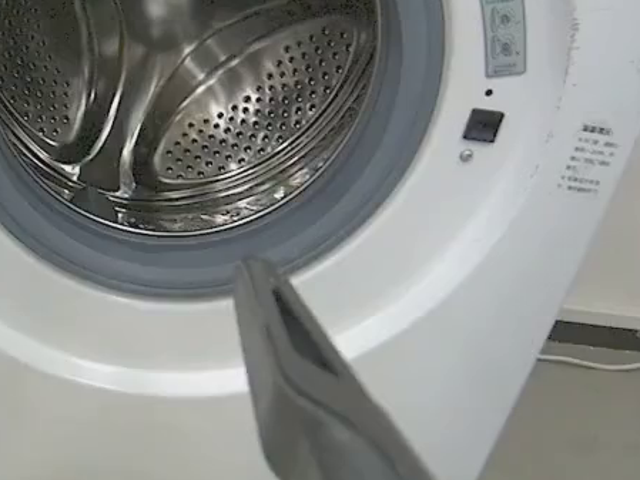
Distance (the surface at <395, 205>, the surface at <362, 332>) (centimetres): 10.3
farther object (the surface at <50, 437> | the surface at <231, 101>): surface at <231, 101>
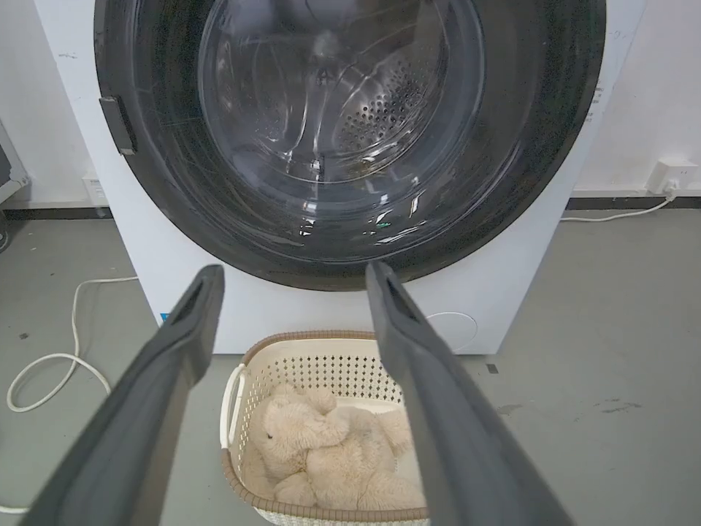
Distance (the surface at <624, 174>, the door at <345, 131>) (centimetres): 101.4
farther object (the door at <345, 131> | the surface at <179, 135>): door at <345, 131>
